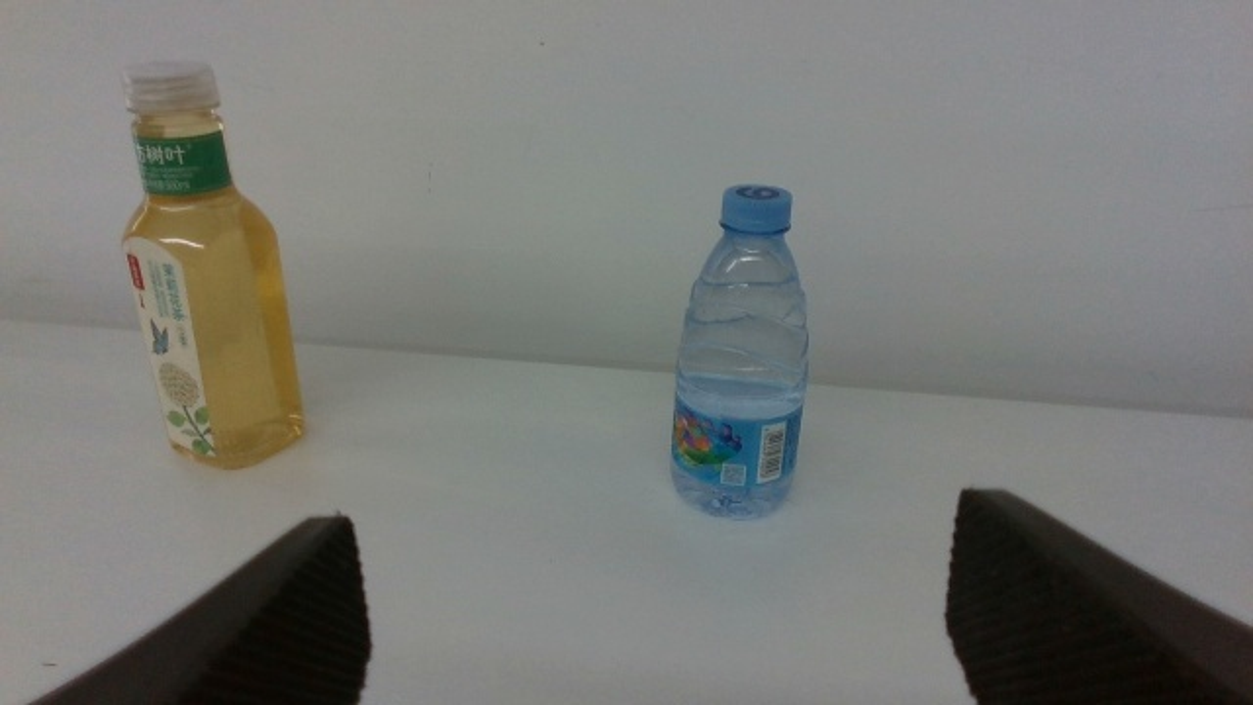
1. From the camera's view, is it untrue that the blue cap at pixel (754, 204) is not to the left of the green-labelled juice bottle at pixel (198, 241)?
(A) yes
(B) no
(B)
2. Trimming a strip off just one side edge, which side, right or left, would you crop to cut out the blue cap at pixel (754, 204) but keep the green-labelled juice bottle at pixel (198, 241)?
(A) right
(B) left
(A)
